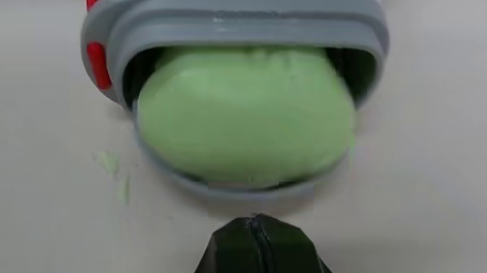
[INFO] the green soap bar major axis length: 51 mm
[INFO] width (the green soap bar): 33 mm
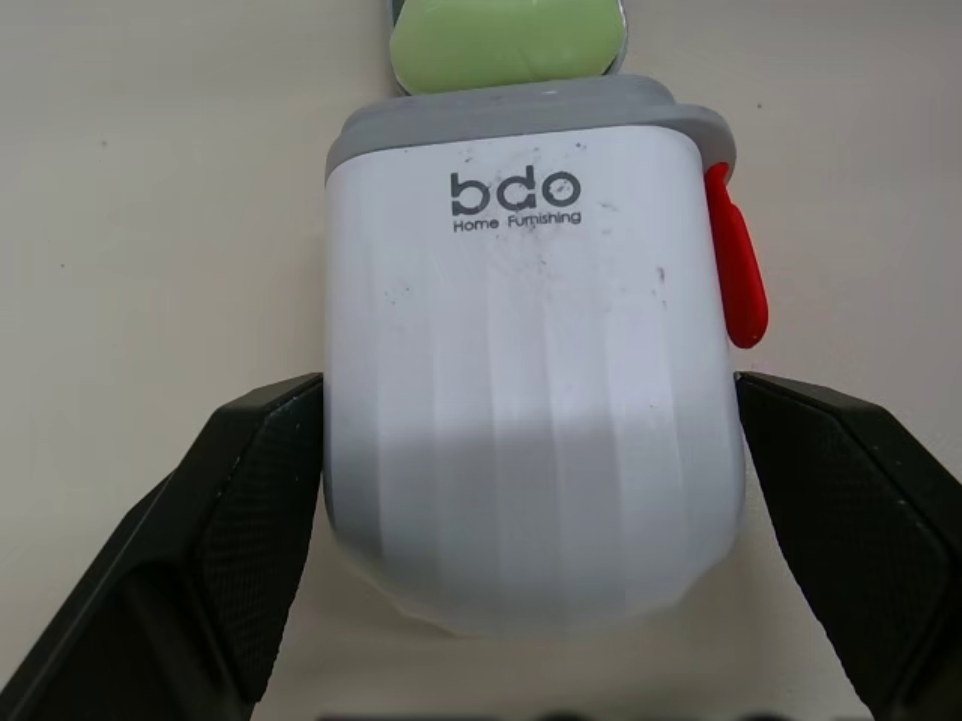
[INFO] the soap case cover major axis length: 81 mm
[INFO] width (the soap case cover): 58 mm
